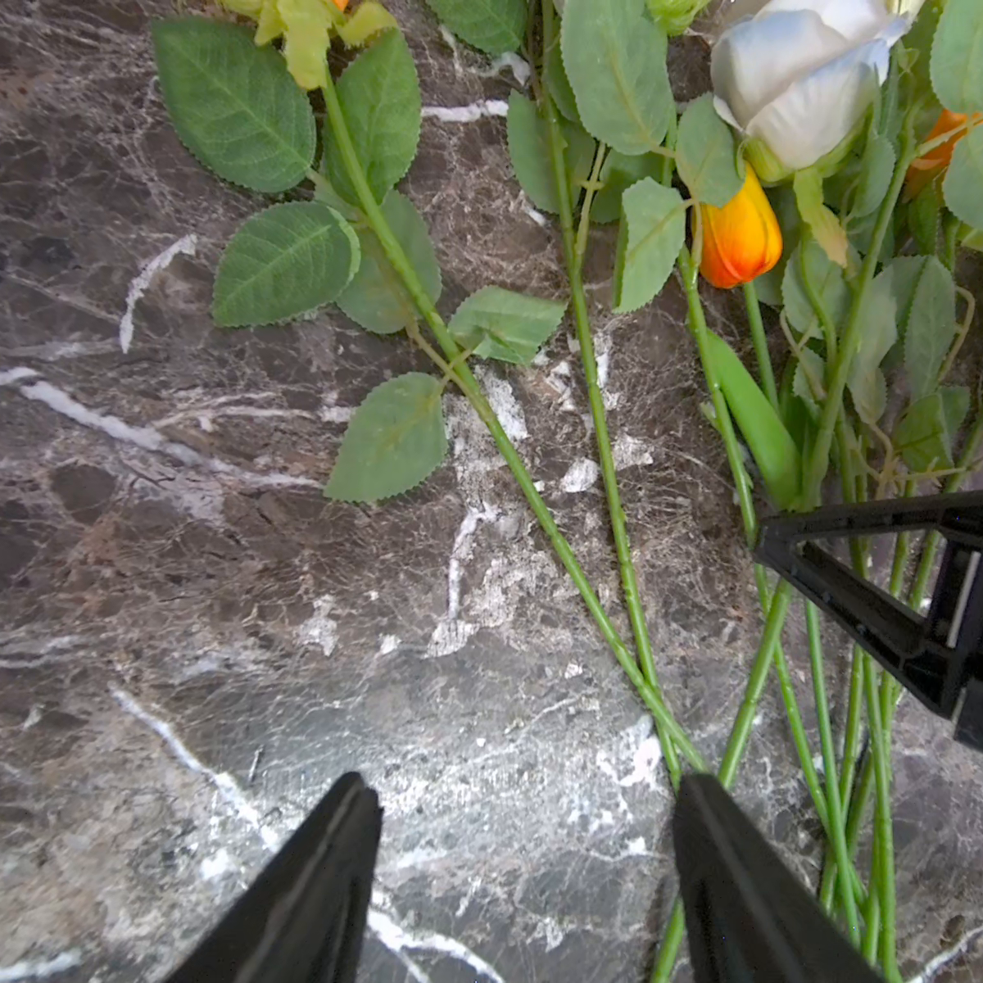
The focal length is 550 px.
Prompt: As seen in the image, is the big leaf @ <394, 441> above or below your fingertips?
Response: Above

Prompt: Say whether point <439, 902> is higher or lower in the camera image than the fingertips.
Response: Lower

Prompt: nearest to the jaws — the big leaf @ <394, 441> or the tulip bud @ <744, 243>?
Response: The big leaf

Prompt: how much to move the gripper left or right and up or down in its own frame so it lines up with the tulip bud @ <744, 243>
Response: Right by 86 mm, up by 71 mm

